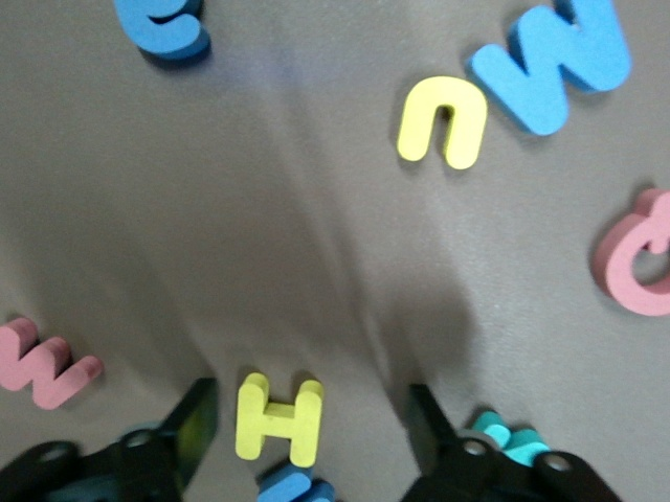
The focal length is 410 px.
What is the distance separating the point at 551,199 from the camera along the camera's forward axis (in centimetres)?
12.7

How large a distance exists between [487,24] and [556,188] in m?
0.053

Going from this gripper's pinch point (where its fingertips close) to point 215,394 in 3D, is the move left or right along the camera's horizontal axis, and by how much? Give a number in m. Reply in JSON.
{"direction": "left", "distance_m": 0.035}

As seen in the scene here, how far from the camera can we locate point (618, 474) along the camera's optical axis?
15.0cm

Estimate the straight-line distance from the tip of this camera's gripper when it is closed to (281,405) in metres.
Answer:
0.020

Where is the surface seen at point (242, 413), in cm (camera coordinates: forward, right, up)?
(14.3, -3.4, -5.6)

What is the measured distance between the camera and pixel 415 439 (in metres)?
0.140

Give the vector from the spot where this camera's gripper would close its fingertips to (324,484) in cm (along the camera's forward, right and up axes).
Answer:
(-0.7, 0.5, -2.7)

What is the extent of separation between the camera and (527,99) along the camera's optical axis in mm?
113

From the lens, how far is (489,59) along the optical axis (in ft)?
0.365

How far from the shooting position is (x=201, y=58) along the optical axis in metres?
0.122

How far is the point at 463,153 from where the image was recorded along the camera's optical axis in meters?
0.117

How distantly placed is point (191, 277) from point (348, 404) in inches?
2.85

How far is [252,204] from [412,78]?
63 mm

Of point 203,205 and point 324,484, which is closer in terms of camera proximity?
point 203,205

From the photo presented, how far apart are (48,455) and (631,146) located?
18.2cm

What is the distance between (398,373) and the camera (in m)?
0.144

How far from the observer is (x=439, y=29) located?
11.7cm

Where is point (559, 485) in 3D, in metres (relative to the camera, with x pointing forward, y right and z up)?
(0.093, 0.051, -0.053)

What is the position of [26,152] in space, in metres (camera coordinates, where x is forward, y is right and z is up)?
(0.131, -0.102, 0.034)

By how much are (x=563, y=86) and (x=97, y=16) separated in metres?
0.140

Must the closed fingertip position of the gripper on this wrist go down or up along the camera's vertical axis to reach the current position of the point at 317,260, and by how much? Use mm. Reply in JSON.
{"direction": "up", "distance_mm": 60}

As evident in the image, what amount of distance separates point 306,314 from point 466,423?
0.235 feet

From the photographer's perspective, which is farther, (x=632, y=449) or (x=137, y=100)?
(x=632, y=449)

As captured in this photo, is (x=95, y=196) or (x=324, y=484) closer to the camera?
(x=95, y=196)
